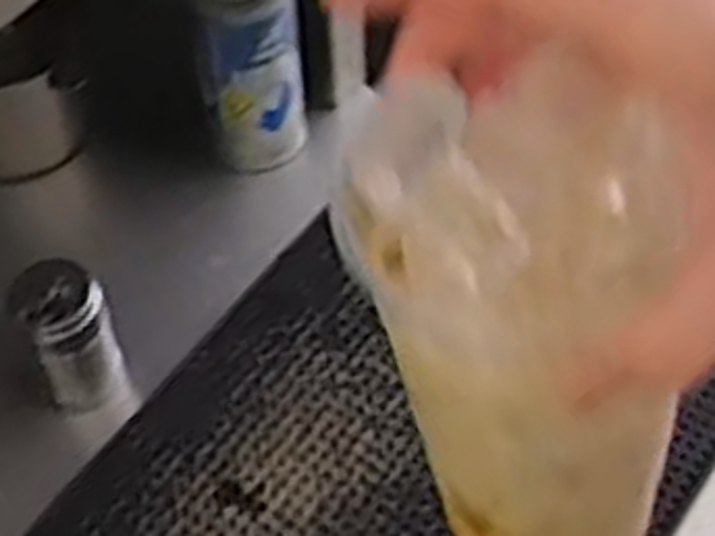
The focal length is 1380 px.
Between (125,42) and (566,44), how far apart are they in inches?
29.20

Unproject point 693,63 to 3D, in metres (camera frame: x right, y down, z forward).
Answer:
(0.069, -0.042, 0.279)

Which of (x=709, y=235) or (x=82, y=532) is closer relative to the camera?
(x=709, y=235)

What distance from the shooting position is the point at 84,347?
802 millimetres

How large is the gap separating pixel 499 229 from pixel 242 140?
61.5 centimetres

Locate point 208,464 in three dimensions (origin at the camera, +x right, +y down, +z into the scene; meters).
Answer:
(-0.087, 0.115, 0.819)

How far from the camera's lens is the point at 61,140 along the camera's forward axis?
0.967 metres

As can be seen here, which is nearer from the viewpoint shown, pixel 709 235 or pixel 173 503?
pixel 709 235

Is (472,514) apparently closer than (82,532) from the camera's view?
Yes

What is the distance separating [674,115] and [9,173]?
2.434 ft

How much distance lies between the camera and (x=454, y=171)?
0.317 m

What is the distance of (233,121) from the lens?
912 mm

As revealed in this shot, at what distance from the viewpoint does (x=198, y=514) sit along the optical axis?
0.798 m

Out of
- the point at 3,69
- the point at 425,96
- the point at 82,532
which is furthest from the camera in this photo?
the point at 3,69

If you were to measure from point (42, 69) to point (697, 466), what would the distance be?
472 mm

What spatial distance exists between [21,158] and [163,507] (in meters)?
0.293

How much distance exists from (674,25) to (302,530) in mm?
554

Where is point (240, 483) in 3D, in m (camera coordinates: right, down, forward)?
(-0.068, 0.124, 0.809)

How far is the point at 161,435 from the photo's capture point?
2.742ft

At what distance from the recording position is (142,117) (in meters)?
1.020

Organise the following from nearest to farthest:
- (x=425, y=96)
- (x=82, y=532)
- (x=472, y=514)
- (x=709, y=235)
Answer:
(x=709, y=235) < (x=425, y=96) < (x=472, y=514) < (x=82, y=532)

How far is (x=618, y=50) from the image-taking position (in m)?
0.284

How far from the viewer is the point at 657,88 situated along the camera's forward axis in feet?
0.927
